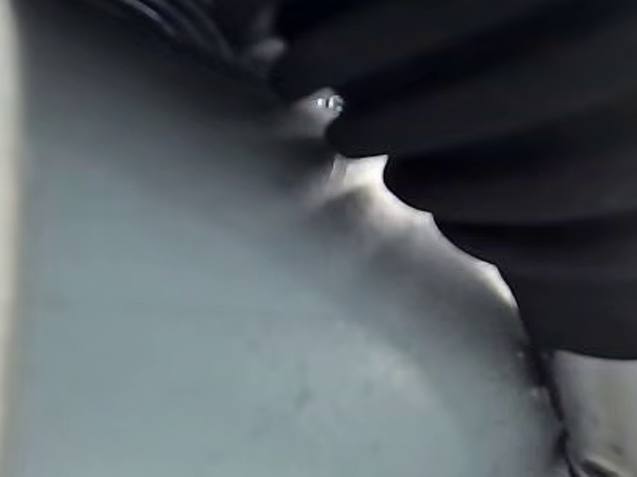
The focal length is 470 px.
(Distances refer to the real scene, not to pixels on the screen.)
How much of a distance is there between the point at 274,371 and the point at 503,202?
37 mm

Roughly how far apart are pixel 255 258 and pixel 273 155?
0.050 ft

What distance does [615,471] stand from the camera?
0.085 metres

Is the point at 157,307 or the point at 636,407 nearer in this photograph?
the point at 157,307

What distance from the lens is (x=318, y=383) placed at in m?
0.065

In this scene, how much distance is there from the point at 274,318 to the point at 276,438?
0.052ft

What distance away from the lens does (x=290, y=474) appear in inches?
2.45

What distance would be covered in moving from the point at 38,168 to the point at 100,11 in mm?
24

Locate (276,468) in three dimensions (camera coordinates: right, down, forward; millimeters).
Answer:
(-6, 30, 61)

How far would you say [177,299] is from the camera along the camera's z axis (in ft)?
0.182

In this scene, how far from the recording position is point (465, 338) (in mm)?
80

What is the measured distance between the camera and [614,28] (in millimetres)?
49

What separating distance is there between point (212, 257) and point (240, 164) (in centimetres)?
1.4

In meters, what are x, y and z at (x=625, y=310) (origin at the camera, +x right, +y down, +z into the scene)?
(0.043, 0.010, 0.068)

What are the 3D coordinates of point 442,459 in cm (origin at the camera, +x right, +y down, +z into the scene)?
(2.0, 3.7, 7.8)

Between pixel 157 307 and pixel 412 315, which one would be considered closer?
pixel 157 307

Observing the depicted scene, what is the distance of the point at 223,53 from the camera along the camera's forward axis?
0.220 ft

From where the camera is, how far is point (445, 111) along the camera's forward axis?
0.057 meters

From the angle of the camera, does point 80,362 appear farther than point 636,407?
No

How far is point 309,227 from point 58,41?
0.038 metres

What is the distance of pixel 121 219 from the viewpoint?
0.053 meters
